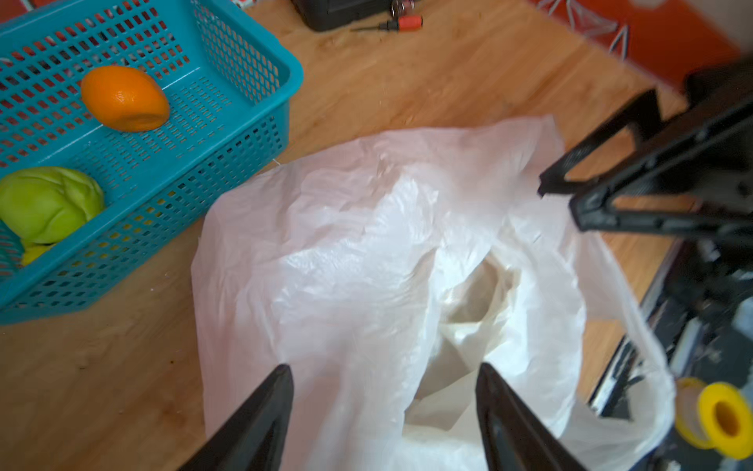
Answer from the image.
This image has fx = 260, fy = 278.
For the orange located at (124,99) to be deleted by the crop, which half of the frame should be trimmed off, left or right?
Left
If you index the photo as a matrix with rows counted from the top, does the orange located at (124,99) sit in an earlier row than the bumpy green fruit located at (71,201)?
Yes
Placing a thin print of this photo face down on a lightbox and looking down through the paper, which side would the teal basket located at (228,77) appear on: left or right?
Right
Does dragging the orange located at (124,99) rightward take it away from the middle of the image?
No
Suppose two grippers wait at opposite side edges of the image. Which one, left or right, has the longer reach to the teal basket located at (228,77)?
Right
